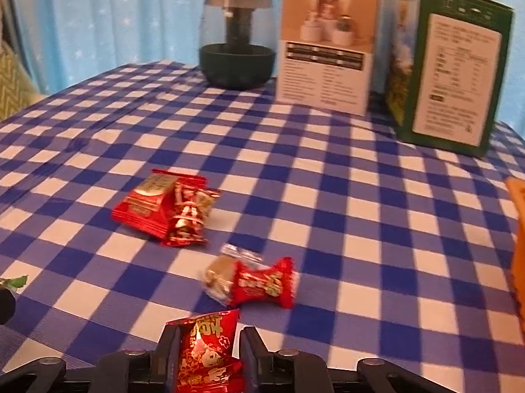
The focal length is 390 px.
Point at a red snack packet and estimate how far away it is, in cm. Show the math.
Location: (272, 285)
Edges: (232, 282), (294, 282)
Size in the image = 294 - 232 = 62 px
True size ≈ 3.7 cm
Depth = focal length × true size / size in the image = 390 × 3.7 / 62 = 23.3 cm
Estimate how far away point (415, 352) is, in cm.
19.7
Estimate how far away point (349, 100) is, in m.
0.493
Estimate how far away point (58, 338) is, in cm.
21.0
